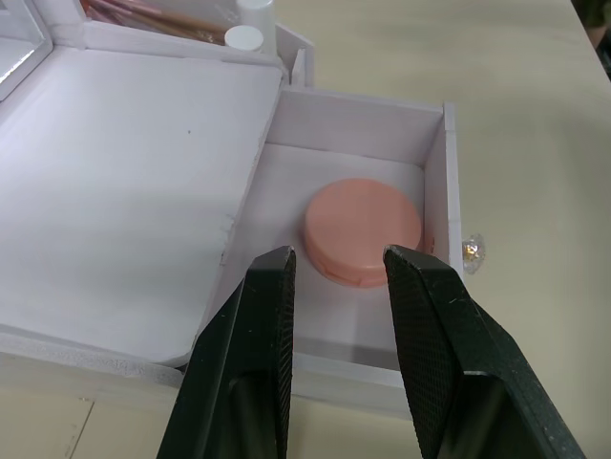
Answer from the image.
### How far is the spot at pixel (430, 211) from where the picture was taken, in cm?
I'd estimate 18.6cm.

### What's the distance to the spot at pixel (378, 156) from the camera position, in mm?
The camera is 227mm from the spot at pixel (378, 156).

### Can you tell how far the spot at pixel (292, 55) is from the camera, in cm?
Somewhere near 32.1cm.

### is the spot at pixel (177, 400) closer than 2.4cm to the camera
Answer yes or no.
No

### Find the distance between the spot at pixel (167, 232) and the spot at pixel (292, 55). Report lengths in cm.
~23.1cm

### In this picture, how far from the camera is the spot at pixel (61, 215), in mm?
The spot at pixel (61, 215) sits about 158mm away.

